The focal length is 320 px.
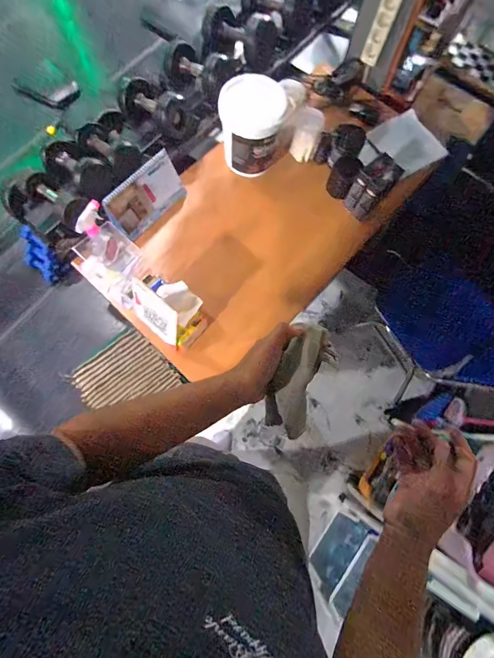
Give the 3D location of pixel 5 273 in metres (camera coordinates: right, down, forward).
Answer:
(-1.557, -0.358, 2.043)

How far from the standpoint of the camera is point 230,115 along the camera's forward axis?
95.9 cm

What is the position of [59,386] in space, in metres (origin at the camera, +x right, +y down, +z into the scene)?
(-1.207, 0.371, 2.038)

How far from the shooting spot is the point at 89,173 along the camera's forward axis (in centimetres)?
92.6

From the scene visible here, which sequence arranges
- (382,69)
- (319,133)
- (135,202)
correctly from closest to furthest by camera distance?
(135,202), (319,133), (382,69)

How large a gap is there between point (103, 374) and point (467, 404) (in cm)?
183.2

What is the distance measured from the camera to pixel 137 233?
1.013 metres

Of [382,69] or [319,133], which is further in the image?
[382,69]

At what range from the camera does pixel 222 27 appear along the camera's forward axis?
116.6cm

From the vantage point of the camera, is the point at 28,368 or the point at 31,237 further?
the point at 28,368

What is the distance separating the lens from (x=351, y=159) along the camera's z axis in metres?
1.031

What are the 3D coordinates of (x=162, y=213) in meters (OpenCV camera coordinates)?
(-0.277, -0.376, 1.037)

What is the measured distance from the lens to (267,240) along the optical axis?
1029 millimetres

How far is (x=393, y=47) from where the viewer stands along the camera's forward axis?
1.150 meters

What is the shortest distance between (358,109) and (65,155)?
110.6 cm

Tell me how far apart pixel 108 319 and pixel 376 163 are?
1.787 m

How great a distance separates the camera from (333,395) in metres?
1.801

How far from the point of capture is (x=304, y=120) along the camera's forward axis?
106.3 cm

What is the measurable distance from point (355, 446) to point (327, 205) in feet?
3.992

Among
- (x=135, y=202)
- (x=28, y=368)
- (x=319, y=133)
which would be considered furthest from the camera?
(x=28, y=368)

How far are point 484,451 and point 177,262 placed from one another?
1070 millimetres

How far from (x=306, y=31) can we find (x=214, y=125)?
71.1 cm

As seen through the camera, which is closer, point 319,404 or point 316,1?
point 316,1
